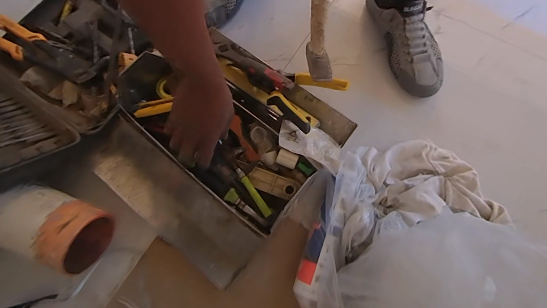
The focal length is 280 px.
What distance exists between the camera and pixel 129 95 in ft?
1.74

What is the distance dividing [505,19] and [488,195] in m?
0.40

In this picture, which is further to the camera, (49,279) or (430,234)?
(49,279)

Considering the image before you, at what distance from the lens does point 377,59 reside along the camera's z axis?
0.60m

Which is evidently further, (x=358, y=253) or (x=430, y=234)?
(x=358, y=253)

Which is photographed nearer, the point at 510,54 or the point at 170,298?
the point at 170,298

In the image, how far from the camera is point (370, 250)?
1.421ft

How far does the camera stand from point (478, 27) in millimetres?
612

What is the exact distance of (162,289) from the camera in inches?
19.10

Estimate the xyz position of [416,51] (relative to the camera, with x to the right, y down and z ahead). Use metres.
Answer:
(0.279, -0.200, 0.544)

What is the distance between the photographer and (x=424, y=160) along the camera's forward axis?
0.50 metres

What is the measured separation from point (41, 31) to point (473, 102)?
92.9 centimetres

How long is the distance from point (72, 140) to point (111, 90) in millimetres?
121

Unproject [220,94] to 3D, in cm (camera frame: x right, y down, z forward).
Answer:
(-7.4, -8.3, 39.3)

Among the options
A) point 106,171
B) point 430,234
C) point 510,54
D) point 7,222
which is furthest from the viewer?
point 510,54

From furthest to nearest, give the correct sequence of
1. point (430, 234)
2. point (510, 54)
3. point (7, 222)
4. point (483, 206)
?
point (510, 54) → point (483, 206) → point (7, 222) → point (430, 234)

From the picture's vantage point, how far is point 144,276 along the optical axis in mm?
486

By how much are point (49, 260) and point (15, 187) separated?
0.14 metres

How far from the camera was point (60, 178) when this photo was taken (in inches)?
19.43

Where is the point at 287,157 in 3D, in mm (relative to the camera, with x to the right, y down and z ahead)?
(24, 7, 488)

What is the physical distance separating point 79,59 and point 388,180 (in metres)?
0.66

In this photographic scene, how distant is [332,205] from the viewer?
465mm

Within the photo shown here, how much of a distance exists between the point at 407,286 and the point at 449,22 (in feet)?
1.87
